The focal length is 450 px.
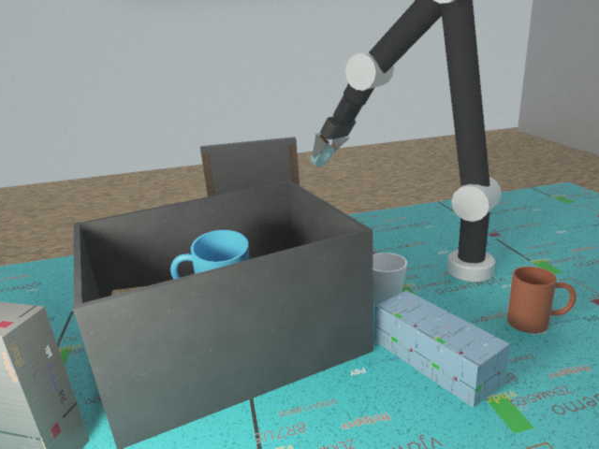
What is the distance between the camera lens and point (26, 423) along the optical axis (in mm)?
532

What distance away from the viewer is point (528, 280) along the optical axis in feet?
2.58

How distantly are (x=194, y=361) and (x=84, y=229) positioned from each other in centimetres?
32.8

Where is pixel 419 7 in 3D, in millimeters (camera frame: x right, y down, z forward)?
(218, -393, 812)

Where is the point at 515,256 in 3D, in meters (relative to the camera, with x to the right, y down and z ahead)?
(0.487, 0.073, 1.006)

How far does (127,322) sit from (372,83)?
2.135ft

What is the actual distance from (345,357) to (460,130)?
46.9 centimetres

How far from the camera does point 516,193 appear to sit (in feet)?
4.52

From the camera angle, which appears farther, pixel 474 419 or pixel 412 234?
pixel 412 234

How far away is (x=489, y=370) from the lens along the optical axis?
0.61 m

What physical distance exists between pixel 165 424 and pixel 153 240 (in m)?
0.33

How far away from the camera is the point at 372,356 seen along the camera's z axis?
2.397ft

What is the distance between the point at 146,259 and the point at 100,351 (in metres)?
0.30

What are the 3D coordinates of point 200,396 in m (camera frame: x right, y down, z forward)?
(-0.136, 0.237, 0.625)

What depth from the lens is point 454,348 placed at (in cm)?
62.7

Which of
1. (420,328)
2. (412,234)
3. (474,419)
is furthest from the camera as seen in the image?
(412,234)

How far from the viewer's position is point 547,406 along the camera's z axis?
2.001ft

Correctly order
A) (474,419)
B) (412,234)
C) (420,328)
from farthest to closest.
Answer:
(412,234) → (420,328) → (474,419)

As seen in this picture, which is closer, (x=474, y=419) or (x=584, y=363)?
(x=474, y=419)

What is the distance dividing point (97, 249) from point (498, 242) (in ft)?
2.88

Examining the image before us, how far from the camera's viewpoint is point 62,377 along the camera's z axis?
564 mm

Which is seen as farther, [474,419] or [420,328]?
[420,328]

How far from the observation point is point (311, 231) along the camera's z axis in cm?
84.9
